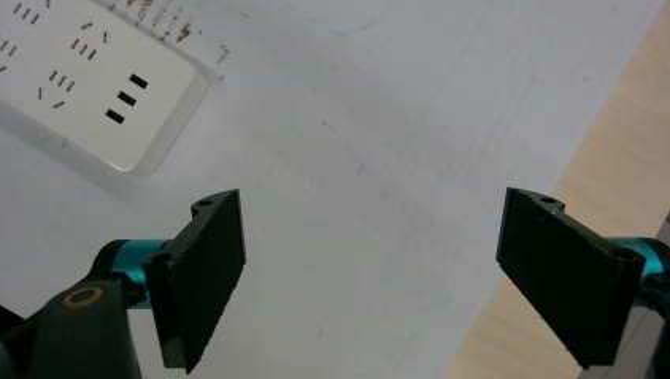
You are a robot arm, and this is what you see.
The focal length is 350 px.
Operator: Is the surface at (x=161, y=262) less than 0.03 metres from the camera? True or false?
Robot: False
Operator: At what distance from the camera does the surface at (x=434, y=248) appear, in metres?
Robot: Approximately 0.268 metres.
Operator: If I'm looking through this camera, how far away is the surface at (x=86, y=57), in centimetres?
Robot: That's 22.5 centimetres.
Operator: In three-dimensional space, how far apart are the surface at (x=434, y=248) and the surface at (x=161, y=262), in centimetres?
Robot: Roughly 23.3 centimetres.
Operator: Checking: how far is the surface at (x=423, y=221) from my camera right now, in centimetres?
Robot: Looks like 26.8 centimetres.
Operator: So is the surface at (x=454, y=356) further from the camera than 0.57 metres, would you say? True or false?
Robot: False
